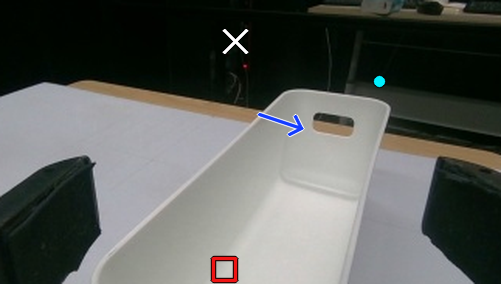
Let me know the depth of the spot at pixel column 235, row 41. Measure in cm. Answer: 212.0
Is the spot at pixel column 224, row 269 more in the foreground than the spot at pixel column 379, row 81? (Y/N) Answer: Y
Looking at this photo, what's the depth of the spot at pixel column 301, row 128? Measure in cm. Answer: 35.4
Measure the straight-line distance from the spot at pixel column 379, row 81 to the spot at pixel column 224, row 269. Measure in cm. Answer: 167.2
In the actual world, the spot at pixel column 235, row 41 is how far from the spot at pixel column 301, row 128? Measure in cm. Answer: 187.4
